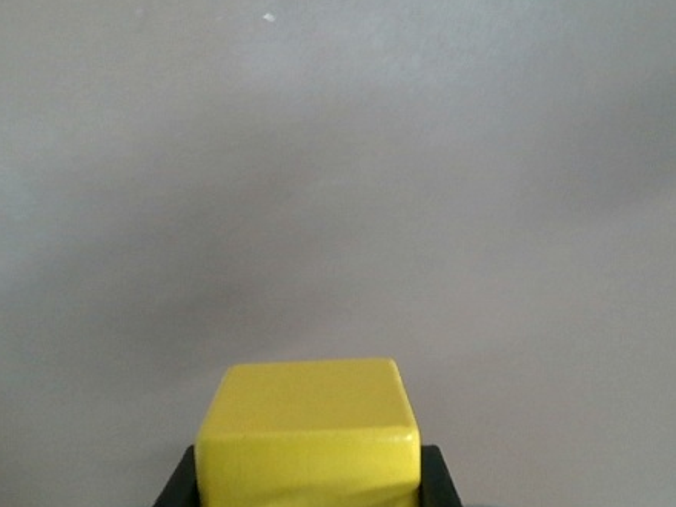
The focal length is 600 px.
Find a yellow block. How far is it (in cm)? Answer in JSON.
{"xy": [308, 446], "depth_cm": 12.7}
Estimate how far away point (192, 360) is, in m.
0.412
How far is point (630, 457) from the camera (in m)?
0.448
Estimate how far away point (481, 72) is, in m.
0.366
